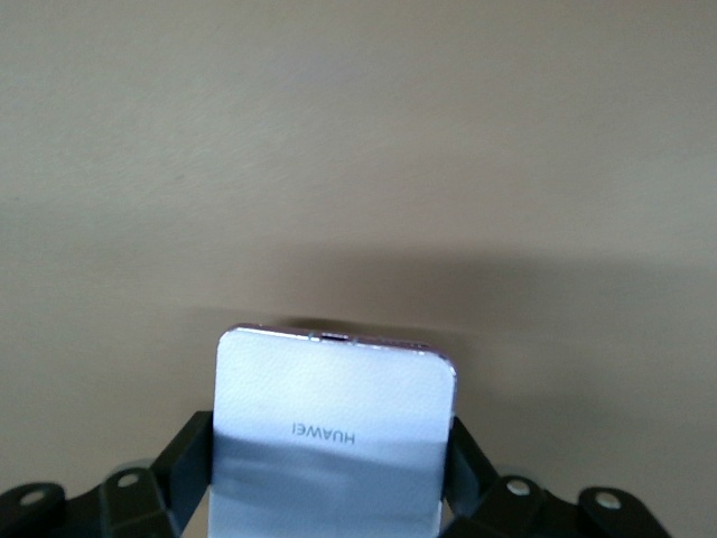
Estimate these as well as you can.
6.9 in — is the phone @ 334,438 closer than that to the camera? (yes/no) yes
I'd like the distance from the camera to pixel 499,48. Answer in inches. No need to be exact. About 6 in.
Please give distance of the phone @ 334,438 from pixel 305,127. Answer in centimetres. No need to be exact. It's about 11 cm.
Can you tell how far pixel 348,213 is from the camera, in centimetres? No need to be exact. Looks like 17 cm.
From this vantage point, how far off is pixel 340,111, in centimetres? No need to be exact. 16 cm from the camera.
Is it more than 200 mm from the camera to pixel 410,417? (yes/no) no
